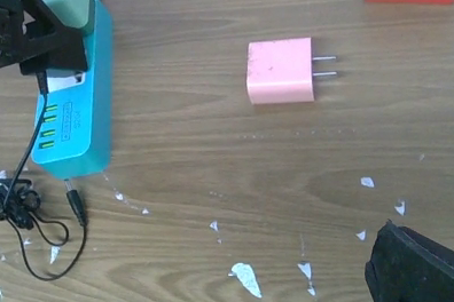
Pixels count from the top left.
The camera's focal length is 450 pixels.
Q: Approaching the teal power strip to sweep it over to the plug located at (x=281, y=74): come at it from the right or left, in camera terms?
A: left
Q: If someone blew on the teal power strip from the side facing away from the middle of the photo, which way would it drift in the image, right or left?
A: right
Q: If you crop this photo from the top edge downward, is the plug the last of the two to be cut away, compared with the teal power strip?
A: no
